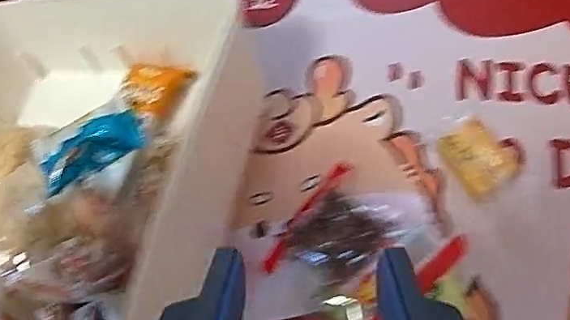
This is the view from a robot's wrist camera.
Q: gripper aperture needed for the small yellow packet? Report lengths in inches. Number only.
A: 1.6
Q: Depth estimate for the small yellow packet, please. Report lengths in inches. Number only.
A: 10.0
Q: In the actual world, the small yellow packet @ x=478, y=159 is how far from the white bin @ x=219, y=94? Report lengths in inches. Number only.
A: 5.5
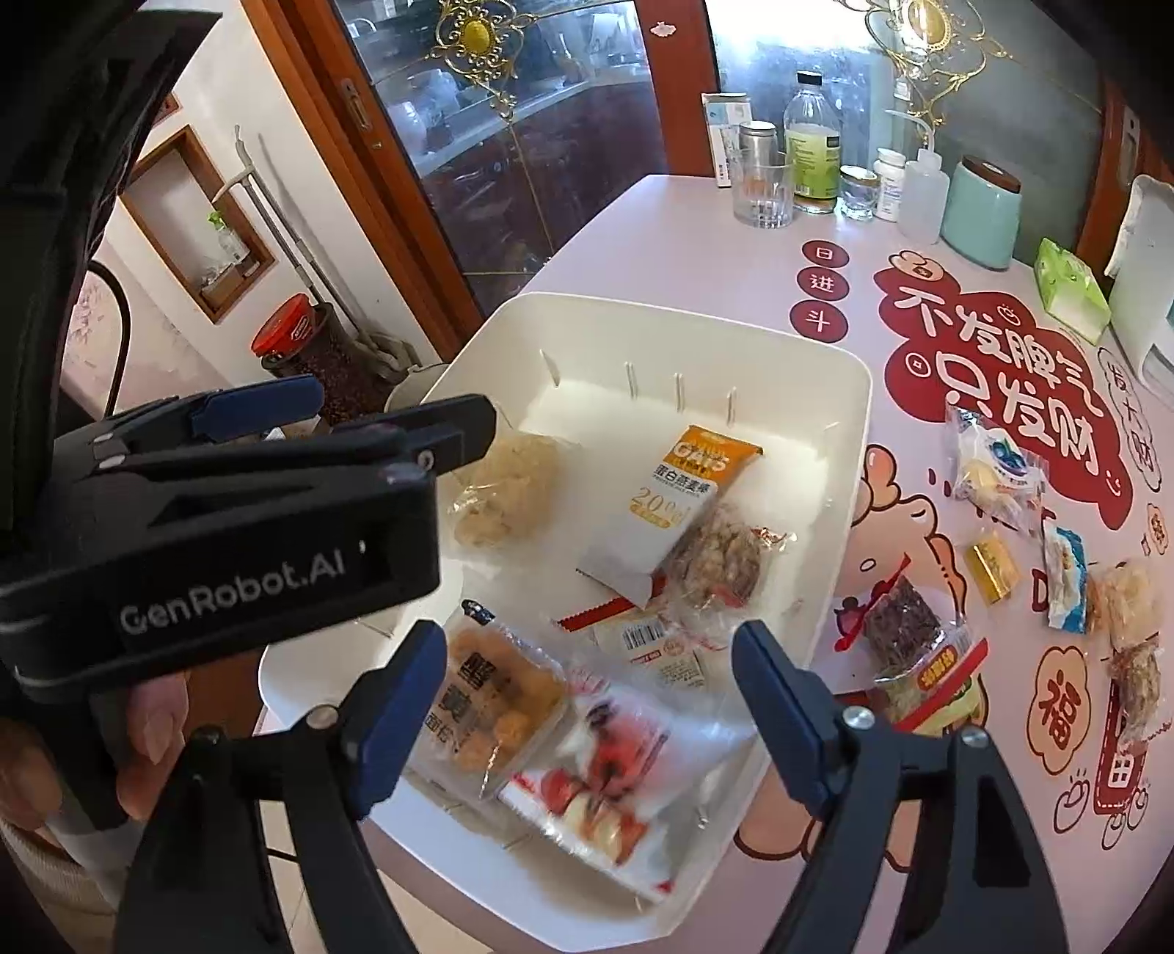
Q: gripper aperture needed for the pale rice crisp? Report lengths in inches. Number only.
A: 2.7
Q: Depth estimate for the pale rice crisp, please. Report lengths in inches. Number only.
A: 10.8
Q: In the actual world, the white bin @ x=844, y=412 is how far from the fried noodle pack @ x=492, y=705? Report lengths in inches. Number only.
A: 9.7
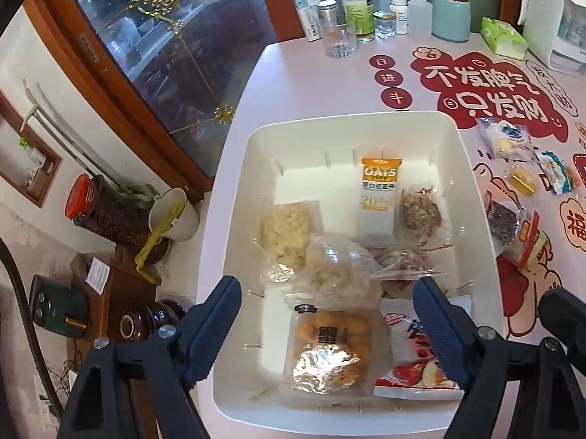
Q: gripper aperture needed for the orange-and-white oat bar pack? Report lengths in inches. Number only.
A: 1.6
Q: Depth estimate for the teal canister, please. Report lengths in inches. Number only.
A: 16.3
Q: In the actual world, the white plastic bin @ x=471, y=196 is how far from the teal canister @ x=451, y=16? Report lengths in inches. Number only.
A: 20.4
